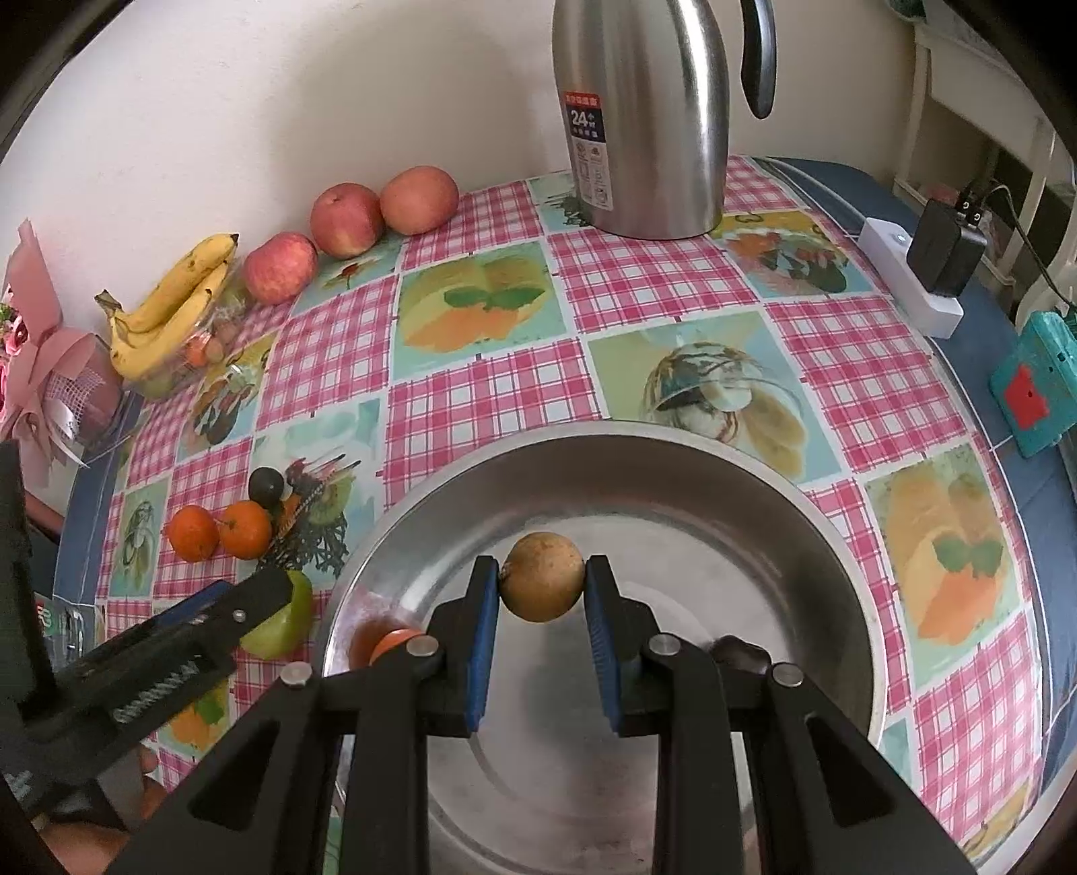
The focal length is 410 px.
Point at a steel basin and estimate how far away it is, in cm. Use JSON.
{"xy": [775, 484], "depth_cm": 14.5}
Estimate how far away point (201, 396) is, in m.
0.306
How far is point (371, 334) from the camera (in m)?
0.275
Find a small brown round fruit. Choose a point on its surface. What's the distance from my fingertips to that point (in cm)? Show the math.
Where the fingertips would meet: pixel (540, 576), depth ≈ 12.9 cm
Small brown round fruit: pixel (541, 575), depth ≈ 11.0 cm
Forward = object depth − fingertip depth = 11.0 − 12.9 = -1.9 cm
Right of the fingertips ≈ 0.0 cm
Down from the fingertips ≈ -0.5 cm
Straight-line distance = √(forward² + right² + down²) = √((-1.9)² + 0.0² + (-0.5)²) = 2.0 cm
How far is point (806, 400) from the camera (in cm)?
19.2
